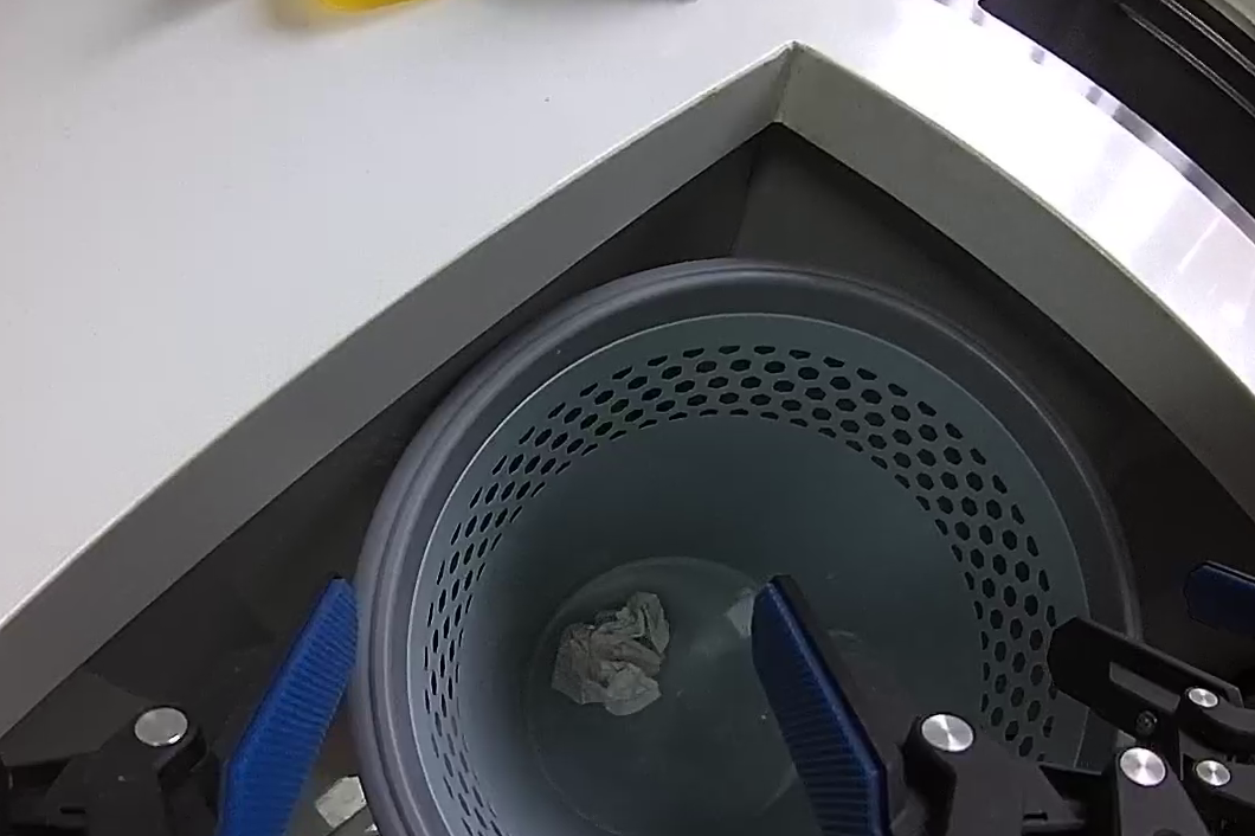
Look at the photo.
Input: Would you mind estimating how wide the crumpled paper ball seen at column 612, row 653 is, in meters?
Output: 0.061 m
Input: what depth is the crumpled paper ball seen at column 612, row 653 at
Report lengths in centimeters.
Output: 40.0 cm
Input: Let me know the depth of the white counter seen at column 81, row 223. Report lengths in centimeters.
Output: 17.7 cm
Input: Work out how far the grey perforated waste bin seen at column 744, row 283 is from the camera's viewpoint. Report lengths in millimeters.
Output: 245 mm
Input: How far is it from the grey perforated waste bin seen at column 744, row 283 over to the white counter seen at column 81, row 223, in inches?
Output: 8.6 in
